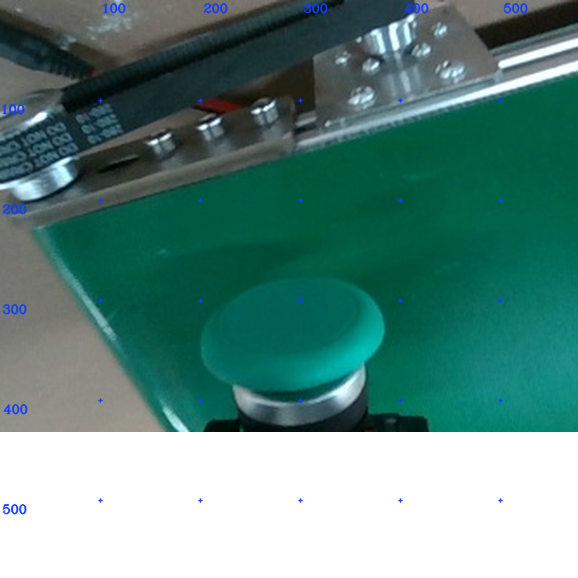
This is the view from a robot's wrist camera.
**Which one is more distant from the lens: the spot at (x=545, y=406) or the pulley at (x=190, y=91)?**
Farther: the spot at (x=545, y=406)

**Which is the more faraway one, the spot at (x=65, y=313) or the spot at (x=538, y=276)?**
The spot at (x=65, y=313) is deeper.

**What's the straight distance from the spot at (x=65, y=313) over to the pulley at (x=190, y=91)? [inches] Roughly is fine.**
Estimated: 6 inches.

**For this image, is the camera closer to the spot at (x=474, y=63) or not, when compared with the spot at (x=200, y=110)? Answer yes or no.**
yes

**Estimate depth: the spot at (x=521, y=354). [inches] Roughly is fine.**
Somewhere near 8 inches.

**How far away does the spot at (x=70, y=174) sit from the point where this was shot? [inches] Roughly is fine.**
It's 7 inches away.

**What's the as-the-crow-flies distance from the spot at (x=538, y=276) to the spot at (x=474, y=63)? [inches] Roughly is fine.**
About 3 inches, straight-line.

